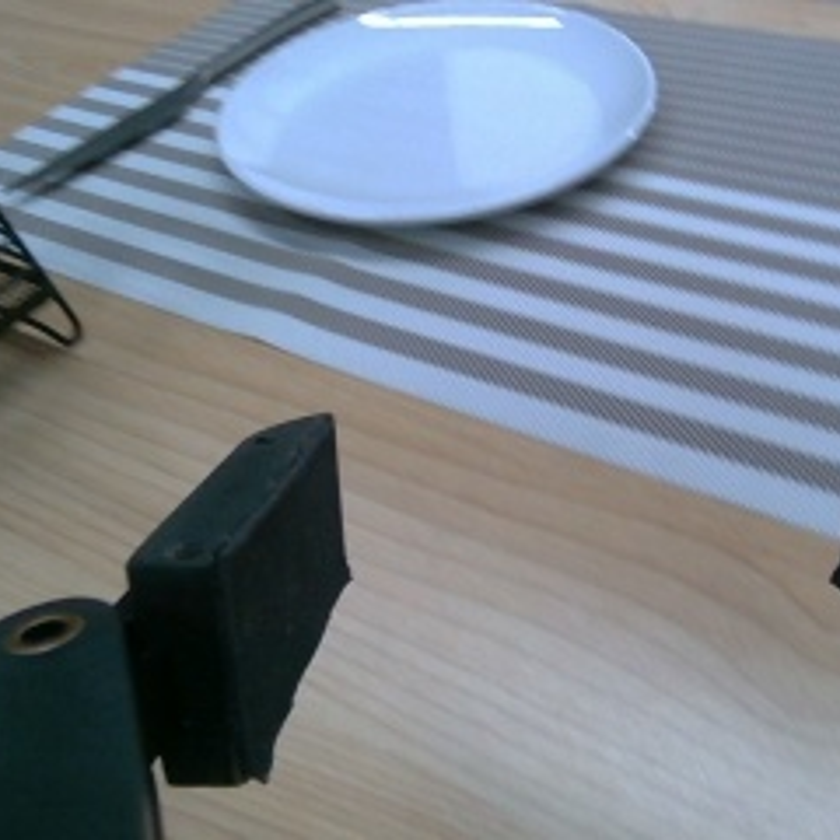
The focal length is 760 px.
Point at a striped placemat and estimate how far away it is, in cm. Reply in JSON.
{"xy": [673, 320], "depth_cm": 26.7}
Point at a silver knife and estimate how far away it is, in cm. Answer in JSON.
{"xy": [166, 110], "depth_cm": 38.4}
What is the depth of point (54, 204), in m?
0.344
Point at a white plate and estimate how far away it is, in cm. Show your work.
Pixel: (428, 113)
Endpoints: (222, 112), (649, 112)
Size in pixels = 649 − 222 = 427 px
Real size ≈ 19.6 cm
Depth = focal length × real size ÷ size in pixels = 760 × 19.6 ÷ 427 = 34.9 cm
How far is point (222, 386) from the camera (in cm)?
26.2
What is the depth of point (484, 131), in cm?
35.0
